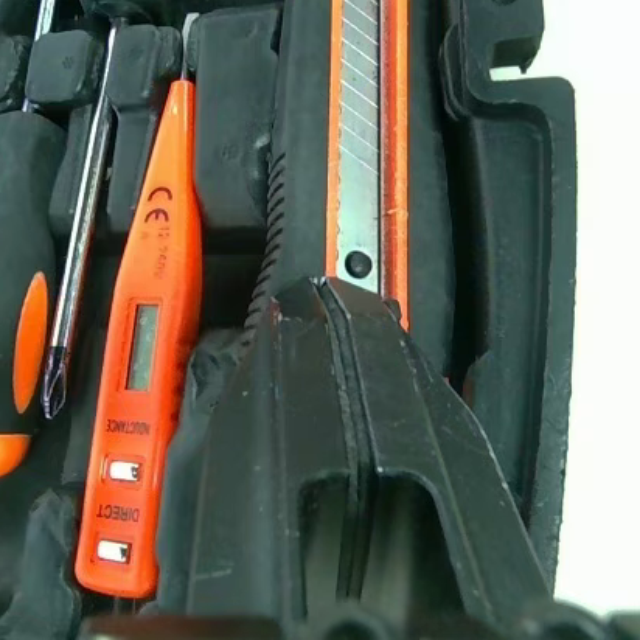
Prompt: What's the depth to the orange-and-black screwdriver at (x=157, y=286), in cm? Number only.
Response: 12.4

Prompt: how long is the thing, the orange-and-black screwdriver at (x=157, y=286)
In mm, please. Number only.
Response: 105

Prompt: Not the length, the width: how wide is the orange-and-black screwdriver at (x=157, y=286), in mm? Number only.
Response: 18

